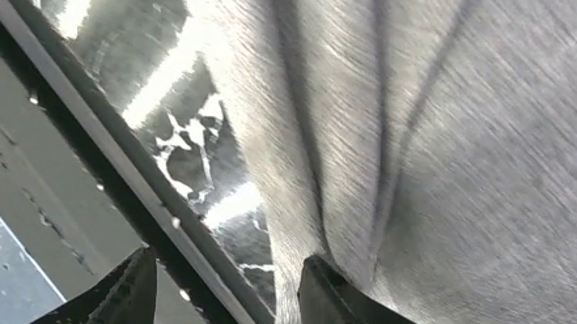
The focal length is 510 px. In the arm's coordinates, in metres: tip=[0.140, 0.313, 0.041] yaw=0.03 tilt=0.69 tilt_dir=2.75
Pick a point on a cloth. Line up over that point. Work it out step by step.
Cloth: pixel (423, 42)
Spot straight below the gripper: (281, 211)
Offset right in the image ~ 0.037 m
Offset up in the image ~ 0.066 m
Image right, in the arm's axes = (cos(yaw), sin(yaw)) = (cos(0.03), sin(0.03)) = (1.000, 0.030)
Image up, in the arm's axes = (-sin(yaw), cos(yaw)) = (-0.030, 1.000)
Move = offset right * image right + offset up * image up = 0.037 * (1.000, 0.030) + 0.066 * (-0.030, 1.000) = (0.035, 0.067) m
Target = tip + move = (0.140, 0.313) + (0.035, 0.067) = (0.175, 0.380) m
Length of the move = sqrt(0.035**2 + 0.067**2) = 0.076 m
Lined up to begin with (within 0.02 m)? 0.076 >= 0.02, so no
